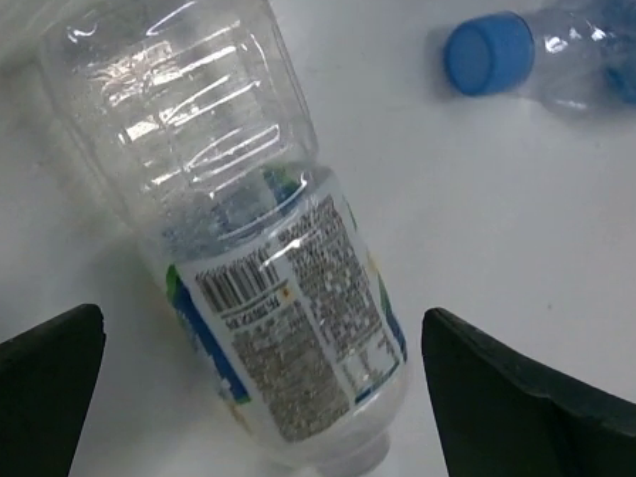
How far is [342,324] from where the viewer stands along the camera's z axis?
169 millimetres

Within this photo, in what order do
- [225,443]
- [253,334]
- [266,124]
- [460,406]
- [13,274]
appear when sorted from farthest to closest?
[225,443] > [266,124] > [13,274] > [253,334] > [460,406]

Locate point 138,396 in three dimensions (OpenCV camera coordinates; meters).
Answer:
(-0.069, 0.061, 0.209)

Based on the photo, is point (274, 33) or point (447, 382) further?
point (274, 33)

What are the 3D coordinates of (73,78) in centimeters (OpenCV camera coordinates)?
(-7.9, -5.1, 17.4)

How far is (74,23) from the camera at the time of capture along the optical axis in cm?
17.5

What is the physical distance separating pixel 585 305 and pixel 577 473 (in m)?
0.29

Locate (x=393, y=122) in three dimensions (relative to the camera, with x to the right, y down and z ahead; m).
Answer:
(0.033, -0.050, 0.245)

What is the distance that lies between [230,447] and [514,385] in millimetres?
169

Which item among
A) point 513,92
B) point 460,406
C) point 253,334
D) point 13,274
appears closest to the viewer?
point 460,406

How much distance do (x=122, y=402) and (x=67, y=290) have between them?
49 millimetres

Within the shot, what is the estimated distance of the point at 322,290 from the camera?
16.4 centimetres

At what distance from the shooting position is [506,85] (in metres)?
0.24

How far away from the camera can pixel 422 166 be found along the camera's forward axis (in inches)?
10.09

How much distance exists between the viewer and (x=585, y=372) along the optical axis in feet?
1.12

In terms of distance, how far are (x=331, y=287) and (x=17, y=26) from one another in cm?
12.8

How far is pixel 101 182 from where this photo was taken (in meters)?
0.19

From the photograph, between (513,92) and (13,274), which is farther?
(513,92)

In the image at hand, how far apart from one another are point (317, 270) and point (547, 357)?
214mm

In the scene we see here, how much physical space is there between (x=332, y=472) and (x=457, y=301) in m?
0.11

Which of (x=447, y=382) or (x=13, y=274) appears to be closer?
(x=447, y=382)

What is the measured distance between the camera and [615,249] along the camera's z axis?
0.34 meters

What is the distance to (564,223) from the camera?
310 mm
